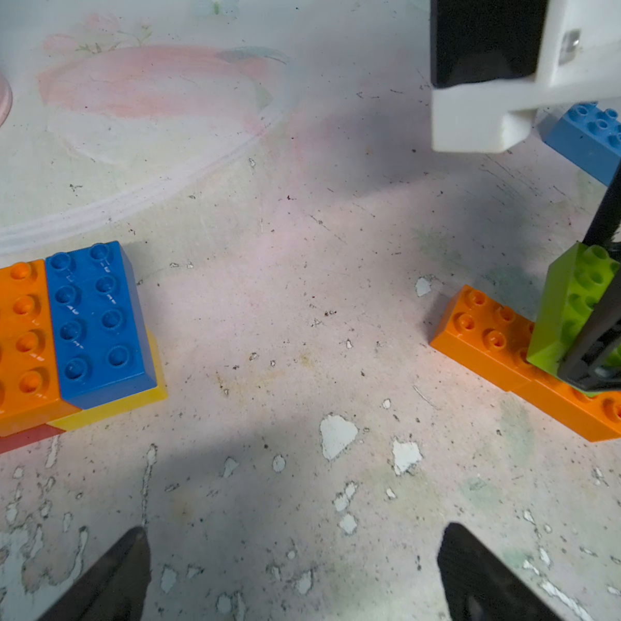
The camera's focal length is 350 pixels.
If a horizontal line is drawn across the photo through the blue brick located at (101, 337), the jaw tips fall below it.
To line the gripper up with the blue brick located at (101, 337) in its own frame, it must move 2 centimetres up.
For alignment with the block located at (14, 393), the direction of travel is left.
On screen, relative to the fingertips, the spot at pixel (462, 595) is lower.
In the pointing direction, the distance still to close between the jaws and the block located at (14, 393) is 5 centimetres.
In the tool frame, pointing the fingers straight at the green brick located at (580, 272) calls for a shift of 12 centimetres to the right and 4 centimetres up.
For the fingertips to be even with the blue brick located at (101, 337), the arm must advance 6 centimetres.
